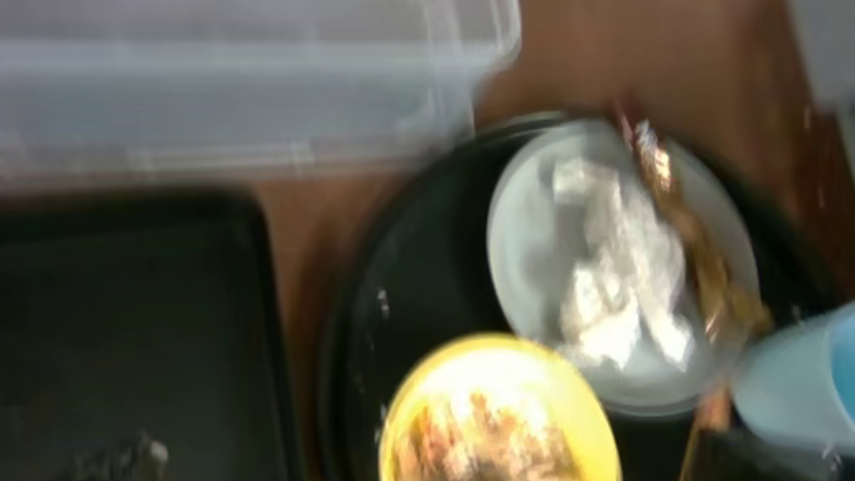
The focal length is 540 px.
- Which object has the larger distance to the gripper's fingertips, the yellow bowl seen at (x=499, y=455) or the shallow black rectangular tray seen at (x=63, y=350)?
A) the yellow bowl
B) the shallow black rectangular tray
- B) the shallow black rectangular tray
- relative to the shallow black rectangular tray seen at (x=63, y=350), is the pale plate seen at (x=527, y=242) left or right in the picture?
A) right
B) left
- A) right
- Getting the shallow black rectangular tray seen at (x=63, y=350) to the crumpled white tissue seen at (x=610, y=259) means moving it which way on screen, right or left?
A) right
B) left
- A) right
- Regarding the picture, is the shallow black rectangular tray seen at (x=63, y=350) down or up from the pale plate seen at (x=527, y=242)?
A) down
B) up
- A) down
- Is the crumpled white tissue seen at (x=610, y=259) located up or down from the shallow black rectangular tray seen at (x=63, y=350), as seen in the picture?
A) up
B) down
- A) up
